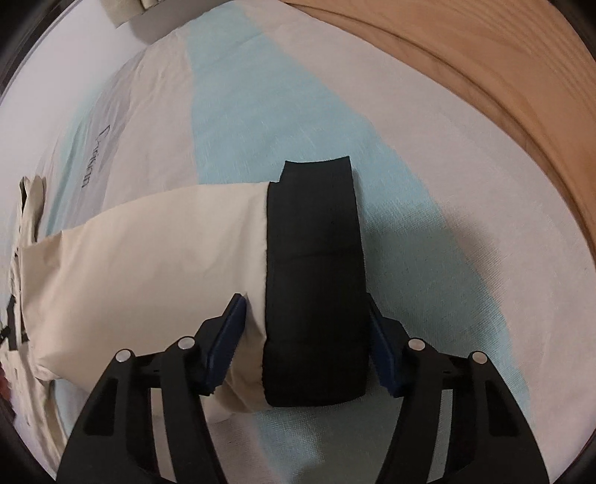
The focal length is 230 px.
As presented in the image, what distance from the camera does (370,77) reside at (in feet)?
0.51

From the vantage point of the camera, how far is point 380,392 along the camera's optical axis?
93mm

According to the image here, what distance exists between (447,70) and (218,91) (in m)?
0.23

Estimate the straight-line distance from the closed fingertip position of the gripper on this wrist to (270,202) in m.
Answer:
0.07

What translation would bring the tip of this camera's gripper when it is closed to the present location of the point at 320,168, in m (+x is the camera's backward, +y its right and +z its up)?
(-0.009, 0.010, 0.083)

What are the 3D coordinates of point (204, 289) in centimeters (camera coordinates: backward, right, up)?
(-13.1, -6.1, -2.9)

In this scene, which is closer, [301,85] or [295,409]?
[295,409]

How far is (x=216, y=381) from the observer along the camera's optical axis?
2.49 inches

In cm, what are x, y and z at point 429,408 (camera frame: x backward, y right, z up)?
(-4.3, 3.4, -4.5)

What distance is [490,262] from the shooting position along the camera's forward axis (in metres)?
0.10

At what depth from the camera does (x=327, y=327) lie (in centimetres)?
9.7

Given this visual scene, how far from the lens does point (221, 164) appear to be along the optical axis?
162mm

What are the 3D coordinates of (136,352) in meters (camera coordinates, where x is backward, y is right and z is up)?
(-0.118, -0.120, -0.078)

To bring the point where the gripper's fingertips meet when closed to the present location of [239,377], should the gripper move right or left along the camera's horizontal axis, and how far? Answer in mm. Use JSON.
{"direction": "left", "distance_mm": 33}

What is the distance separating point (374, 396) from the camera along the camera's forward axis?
0.09 metres

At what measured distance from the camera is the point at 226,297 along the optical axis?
123 mm

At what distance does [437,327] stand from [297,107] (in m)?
0.18

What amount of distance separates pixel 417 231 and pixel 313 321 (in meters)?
0.07

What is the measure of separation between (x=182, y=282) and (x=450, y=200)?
0.17 m

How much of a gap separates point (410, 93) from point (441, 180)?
8.4cm

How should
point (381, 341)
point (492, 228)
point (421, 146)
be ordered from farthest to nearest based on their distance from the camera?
1. point (421, 146)
2. point (492, 228)
3. point (381, 341)

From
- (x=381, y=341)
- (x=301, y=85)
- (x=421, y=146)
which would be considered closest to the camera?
(x=381, y=341)

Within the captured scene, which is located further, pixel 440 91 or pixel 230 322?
pixel 440 91

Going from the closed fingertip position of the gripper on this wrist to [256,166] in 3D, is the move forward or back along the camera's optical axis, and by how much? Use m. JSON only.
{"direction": "forward", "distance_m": 0.024}

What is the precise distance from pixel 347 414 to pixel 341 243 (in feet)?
0.30

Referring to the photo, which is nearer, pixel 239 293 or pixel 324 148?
pixel 239 293

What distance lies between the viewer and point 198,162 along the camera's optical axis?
6.66 inches
